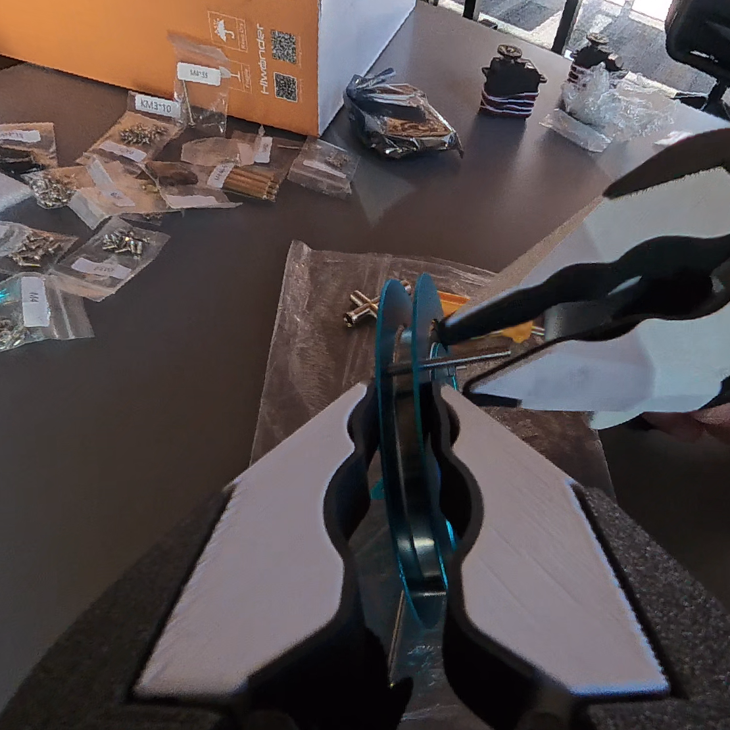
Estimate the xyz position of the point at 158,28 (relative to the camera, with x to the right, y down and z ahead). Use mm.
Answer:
(-135, -219, 408)

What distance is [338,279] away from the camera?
33.2cm

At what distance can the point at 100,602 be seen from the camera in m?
0.073

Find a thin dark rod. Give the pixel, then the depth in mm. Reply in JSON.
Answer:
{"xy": [475, 359], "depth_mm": 137}

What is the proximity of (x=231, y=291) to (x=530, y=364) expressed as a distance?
0.219m

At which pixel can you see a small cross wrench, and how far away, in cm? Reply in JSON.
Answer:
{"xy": [362, 309], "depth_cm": 30.6}

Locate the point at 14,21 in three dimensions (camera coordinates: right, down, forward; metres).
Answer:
(-0.243, -0.234, 0.439)

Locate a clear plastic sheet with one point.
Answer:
(314, 295)

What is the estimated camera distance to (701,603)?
0.216ft

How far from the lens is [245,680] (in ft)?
0.200

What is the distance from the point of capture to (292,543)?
0.081m

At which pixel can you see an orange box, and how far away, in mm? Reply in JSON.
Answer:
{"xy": [122, 1], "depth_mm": 404}

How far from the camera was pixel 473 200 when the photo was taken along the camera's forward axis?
0.405 m

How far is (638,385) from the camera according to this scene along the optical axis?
13.1cm

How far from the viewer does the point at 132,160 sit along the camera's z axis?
0.388 metres

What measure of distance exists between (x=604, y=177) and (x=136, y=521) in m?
0.431
